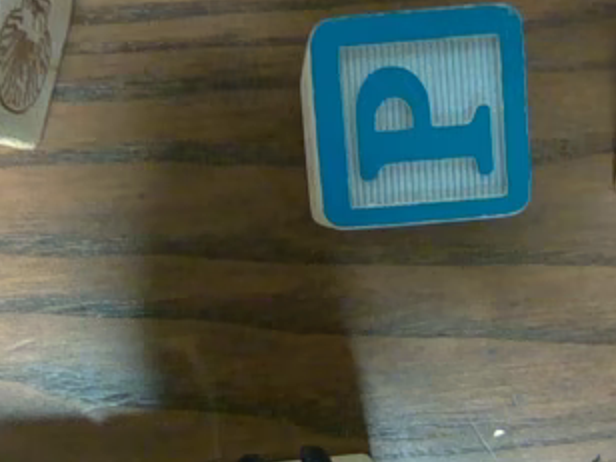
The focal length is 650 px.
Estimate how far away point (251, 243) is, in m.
0.123
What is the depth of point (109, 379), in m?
0.126
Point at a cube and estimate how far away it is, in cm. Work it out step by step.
Pixel: (417, 121)
Endpoints: (305, 126), (525, 108)
Apparent size = √((525 − 305)² + (126 − 108)²) = 221 px
Real size ≈ 3.1 cm
Depth = focal length × real size ÷ apparent size = 650 × 3.1 ÷ 221 = 9.1 cm
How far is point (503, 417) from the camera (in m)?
0.126
